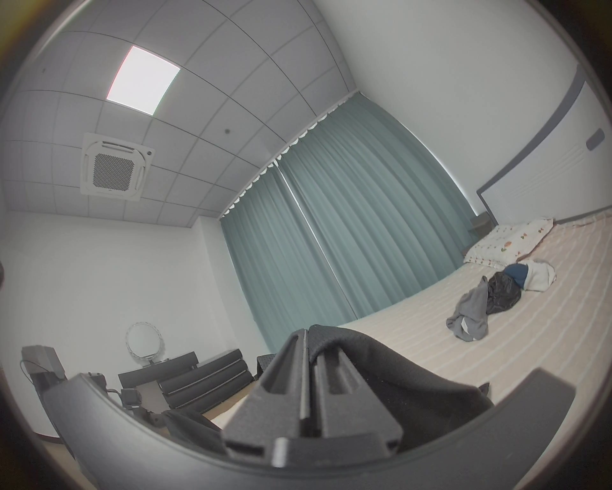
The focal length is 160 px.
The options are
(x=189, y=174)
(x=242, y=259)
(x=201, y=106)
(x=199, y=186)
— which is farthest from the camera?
(x=242, y=259)

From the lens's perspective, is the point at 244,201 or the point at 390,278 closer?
the point at 390,278

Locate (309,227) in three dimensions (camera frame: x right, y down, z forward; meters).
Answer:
(0.053, -0.229, 2.095)

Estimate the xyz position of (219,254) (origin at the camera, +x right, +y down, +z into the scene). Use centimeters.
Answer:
(-151.3, 14.8, 269.0)

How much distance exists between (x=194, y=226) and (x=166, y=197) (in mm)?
878

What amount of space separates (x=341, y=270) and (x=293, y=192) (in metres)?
1.236

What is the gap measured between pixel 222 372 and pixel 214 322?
0.854 m

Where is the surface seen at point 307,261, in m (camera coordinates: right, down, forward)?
(0.021, 0.196, 2.091)

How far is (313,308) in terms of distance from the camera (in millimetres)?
2028

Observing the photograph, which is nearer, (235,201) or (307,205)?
(307,205)

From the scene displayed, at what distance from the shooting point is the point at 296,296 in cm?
215.8

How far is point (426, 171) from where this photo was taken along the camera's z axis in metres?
1.438

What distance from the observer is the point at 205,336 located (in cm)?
207.4

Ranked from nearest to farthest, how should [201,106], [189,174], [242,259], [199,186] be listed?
[201,106], [189,174], [199,186], [242,259]

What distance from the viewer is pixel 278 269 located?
2322 mm

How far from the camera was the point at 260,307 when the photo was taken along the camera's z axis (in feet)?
8.136

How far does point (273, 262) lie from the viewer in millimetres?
2371

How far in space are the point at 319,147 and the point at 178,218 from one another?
2676 mm

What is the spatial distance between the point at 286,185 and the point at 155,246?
236.5 cm

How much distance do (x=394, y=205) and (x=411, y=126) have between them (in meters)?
0.934

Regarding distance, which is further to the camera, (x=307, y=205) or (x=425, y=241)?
(x=307, y=205)

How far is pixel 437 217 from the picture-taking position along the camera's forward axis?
1.394 meters

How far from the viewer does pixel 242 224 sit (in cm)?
275.6
